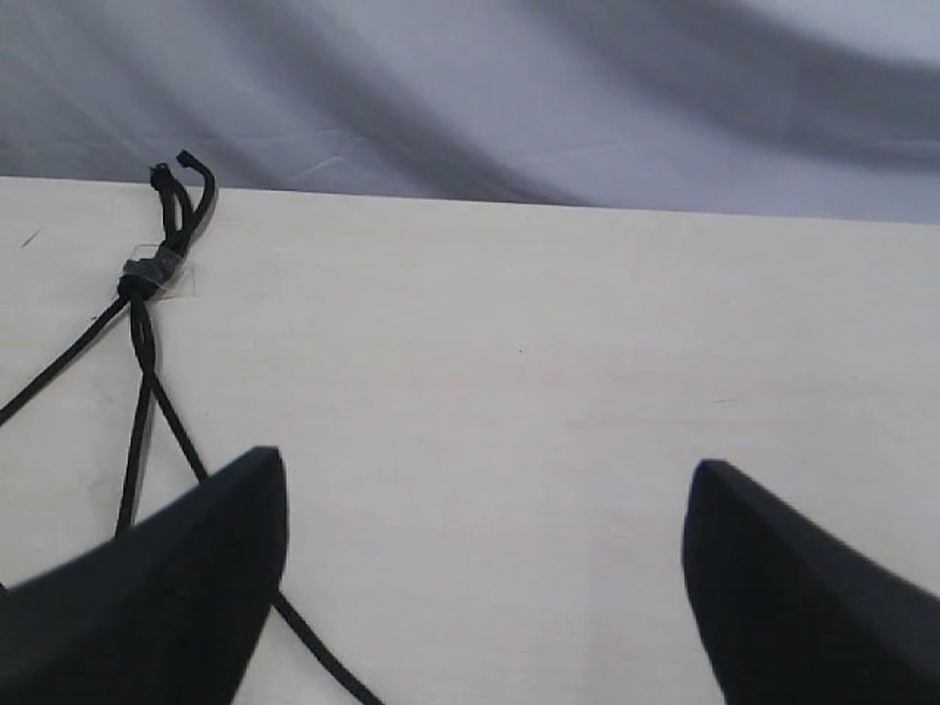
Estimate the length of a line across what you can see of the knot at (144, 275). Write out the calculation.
Actual size ~ 5.0 cm
Opposite edges: (119, 294), (176, 252)
Size in pixels = sqrt((176 - 119)**2 + (294 - 252)**2) = 71 px
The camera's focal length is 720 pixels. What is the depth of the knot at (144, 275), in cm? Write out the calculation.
Depth = focal length * actual size / size in pixels = 720 * 5.0 / 71 = 50.7 cm
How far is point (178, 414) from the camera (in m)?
0.46
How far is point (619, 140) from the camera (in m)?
0.89
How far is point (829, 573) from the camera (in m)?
0.08
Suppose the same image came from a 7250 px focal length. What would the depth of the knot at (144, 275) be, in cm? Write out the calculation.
Depth = focal length * actual size / size in pixels = 7250 * 5.0 / 71 = 510.6 cm
